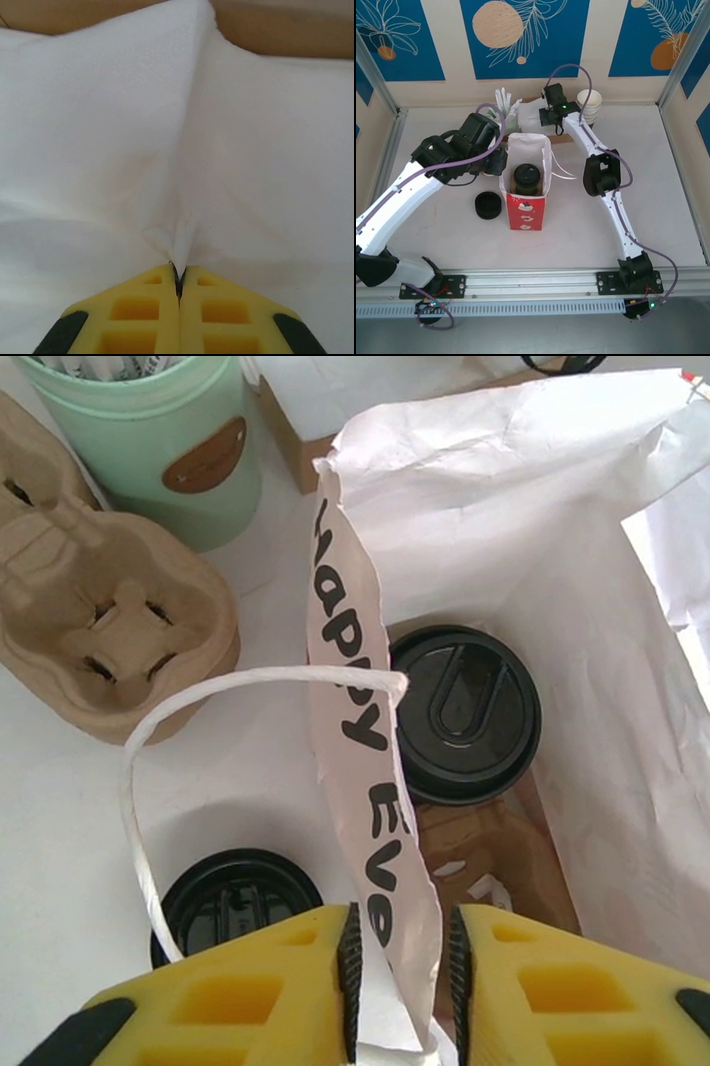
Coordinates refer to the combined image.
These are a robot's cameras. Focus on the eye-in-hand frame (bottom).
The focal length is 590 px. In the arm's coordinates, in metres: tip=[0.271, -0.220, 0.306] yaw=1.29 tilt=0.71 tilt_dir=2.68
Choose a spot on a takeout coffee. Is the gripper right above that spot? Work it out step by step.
Takeout coffee: at (465, 712)
Going straight down, the gripper lands at: (375, 909)
Error right in the image ≈ 0.055 m
Error up in the image ≈ 0.078 m
Image right, in the arm's axes = (cos(yaw), sin(yaw)) = (cos(1.29), sin(1.29)) = (0.277, 0.961)
Image up, in the arm's axes = (-sin(yaw), cos(yaw)) = (-0.961, 0.277)
Move = error right * image right + error up * image up = 0.055 * (0.277, 0.961) + 0.078 * (-0.961, 0.277) = (-0.060, 0.074) m
Target = tip + move = (0.271, -0.220) + (-0.060, 0.074) = (0.211, -0.146) m
Length of the move = sqrt((-0.060)^2 + 0.074^2) = 0.095 m
Lined up (within 0.02 m)? 0.095 >= 0.02, so no
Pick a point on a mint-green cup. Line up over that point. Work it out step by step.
Mint-green cup: at (156, 431)
Going straight down, the gripper lands at: (375, 909)
Error right in the image ≈ -0.096 m
Error up in the image ≈ 0.216 m
Image right, in the arm's axes = (cos(yaw), sin(yaw)) = (cos(1.29), sin(1.29)) = (0.277, 0.961)
Image up, in the arm's axes = (-sin(yaw), cos(yaw)) = (-0.961, 0.277)
Move = error right * image right + error up * image up = -0.096 * (0.277, 0.961) + 0.216 * (-0.961, 0.277) = (-0.234, -0.032) m
Target = tip + move = (0.271, -0.220) + (-0.234, -0.032) = (0.037, -0.252) m
Length of the move = sqrt((-0.234)^2 + (-0.032)^2) = 0.236 m
Lined up already (within 0.02 m)? 0.236 >= 0.02, so no
